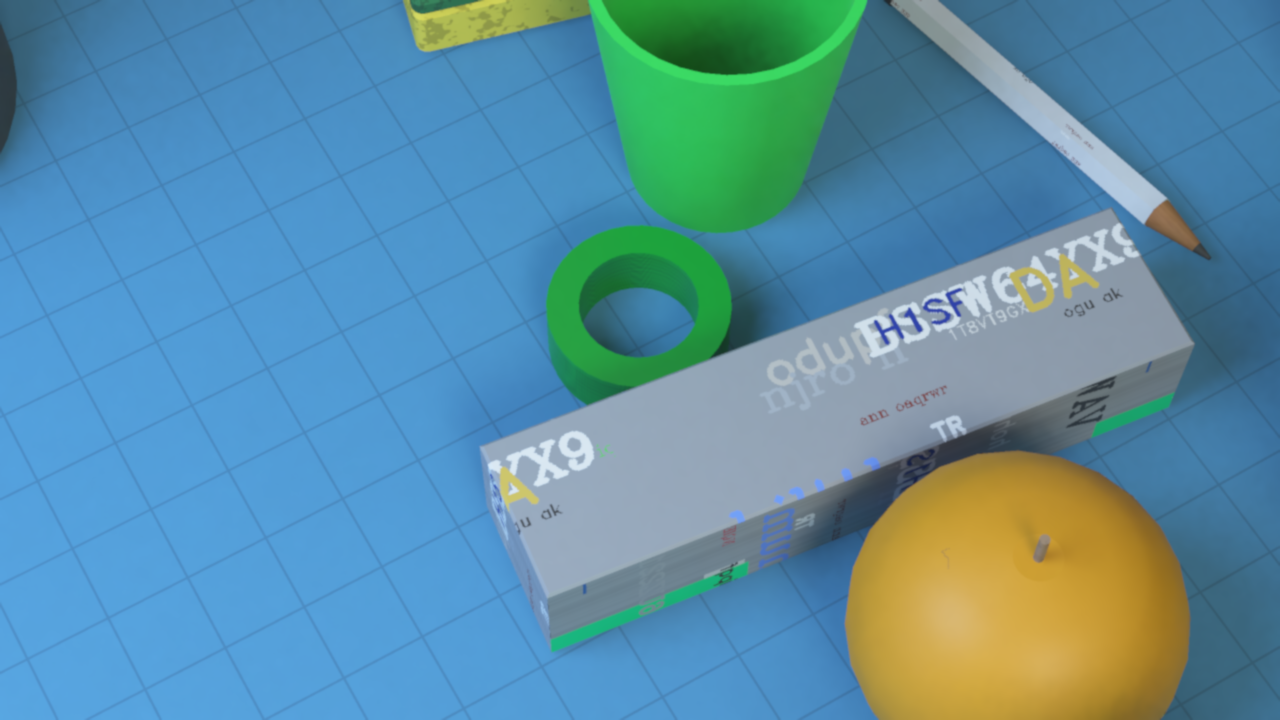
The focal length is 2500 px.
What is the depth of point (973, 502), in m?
0.580
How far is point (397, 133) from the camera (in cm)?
71.3
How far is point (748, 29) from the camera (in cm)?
69.7
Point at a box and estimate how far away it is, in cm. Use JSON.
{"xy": [828, 425], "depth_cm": 62.8}
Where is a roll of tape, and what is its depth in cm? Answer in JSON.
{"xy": [623, 270], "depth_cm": 68.0}
